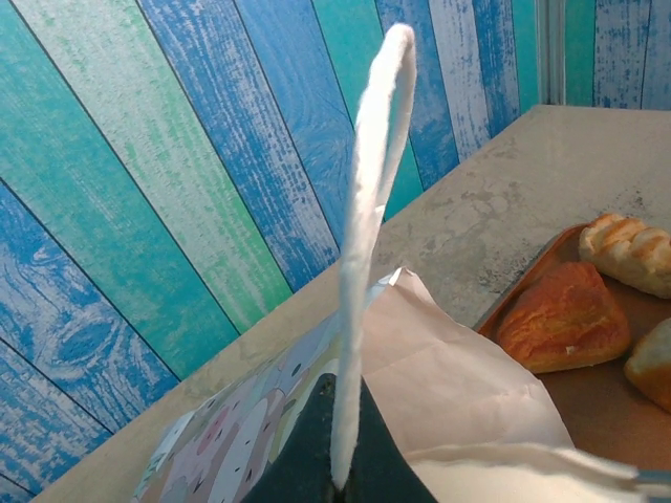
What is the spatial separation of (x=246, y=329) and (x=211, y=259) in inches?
4.66

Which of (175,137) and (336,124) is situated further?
(336,124)

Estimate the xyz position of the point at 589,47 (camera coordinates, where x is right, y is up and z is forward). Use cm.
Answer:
(45.1, 36.5, 72.4)

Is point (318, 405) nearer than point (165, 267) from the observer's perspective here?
Yes

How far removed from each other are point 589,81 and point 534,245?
464 mm

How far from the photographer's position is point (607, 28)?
686 millimetres

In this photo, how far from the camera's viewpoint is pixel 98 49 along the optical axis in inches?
15.04

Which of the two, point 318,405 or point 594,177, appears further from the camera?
point 594,177

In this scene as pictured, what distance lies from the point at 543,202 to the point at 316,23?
0.378 metres

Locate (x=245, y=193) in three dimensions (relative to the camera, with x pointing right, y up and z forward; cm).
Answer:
(-11.4, 7.3, 51.2)

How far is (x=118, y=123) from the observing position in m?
0.410

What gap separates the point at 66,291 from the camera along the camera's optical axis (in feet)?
1.398

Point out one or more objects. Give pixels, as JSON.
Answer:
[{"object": "cord handle", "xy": [372, 210]}]

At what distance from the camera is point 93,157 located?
40.6cm

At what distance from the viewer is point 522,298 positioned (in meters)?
0.396

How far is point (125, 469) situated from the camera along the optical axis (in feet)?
1.430

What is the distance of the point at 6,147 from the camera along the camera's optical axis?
364mm

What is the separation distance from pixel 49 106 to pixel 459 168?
0.571 metres
